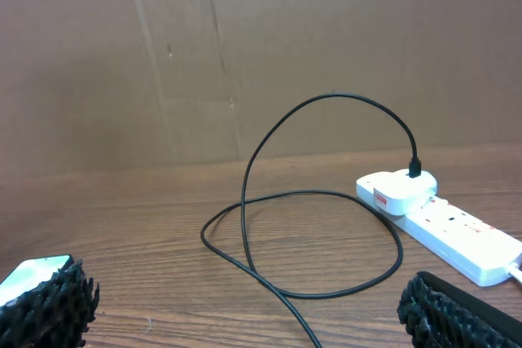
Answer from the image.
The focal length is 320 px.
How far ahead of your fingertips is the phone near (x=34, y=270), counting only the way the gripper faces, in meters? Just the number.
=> 0.245
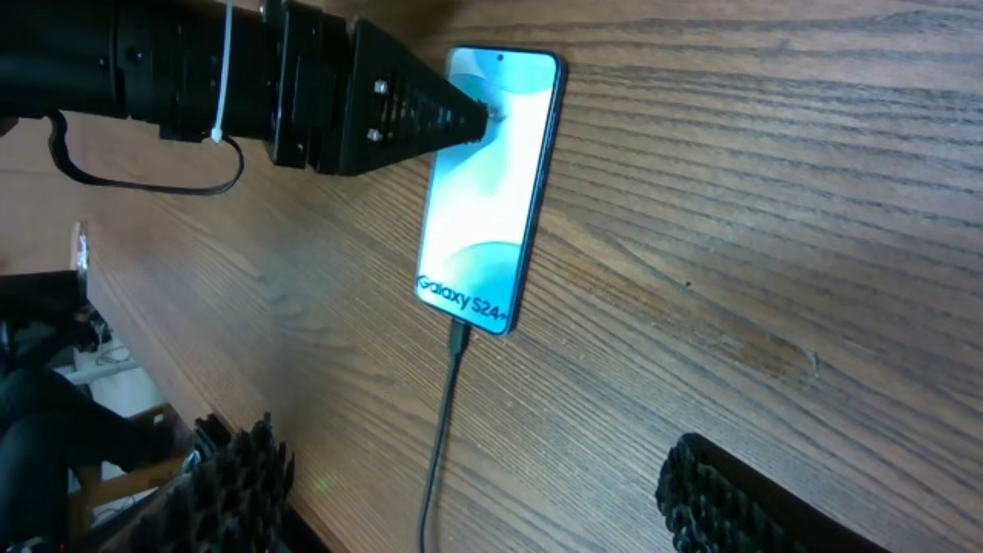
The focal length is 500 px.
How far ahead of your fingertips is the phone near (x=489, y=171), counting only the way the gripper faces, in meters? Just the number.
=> 0.210
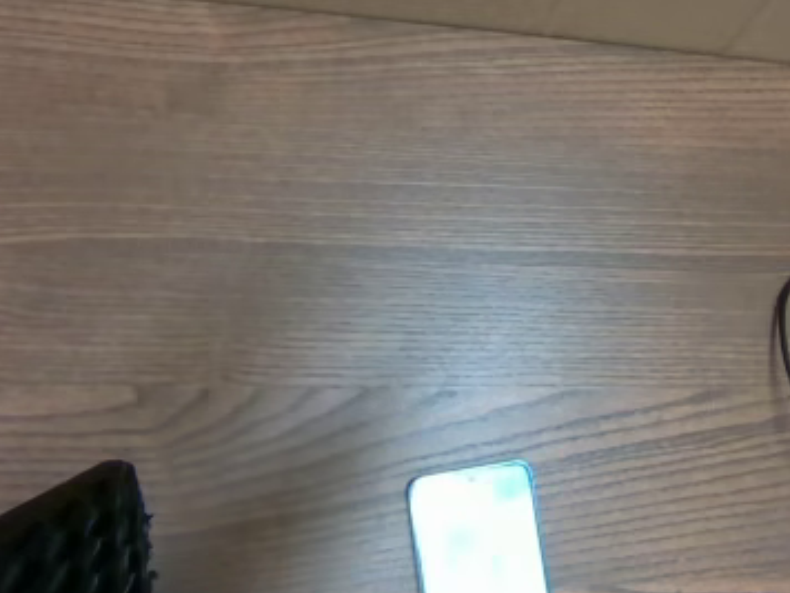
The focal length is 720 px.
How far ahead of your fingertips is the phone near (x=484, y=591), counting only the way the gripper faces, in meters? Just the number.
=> 0.219
